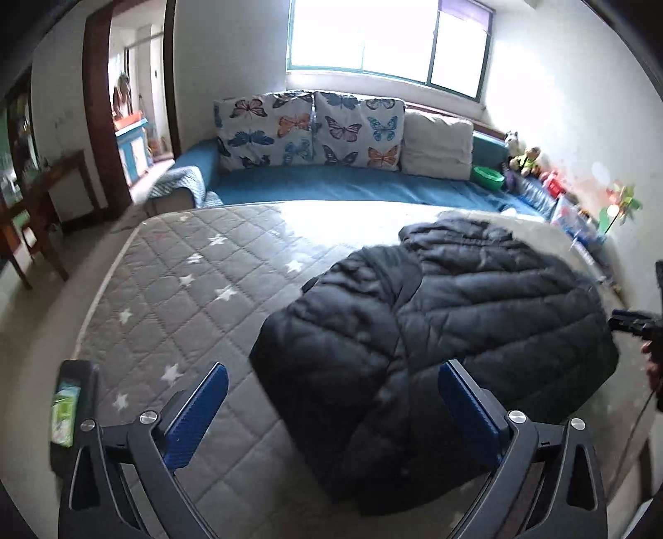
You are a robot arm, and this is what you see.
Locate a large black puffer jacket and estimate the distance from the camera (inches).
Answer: x=435, y=315, 8.3 inches
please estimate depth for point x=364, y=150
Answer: Its depth is about 64.8 inches.
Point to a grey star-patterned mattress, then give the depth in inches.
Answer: x=187, y=290, 13.7 inches
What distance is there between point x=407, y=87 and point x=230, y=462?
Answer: Somewhere around 126.6 inches.
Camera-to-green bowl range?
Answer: 68.1 inches, roughly.
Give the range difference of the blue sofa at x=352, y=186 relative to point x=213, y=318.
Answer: 44.6 inches farther.
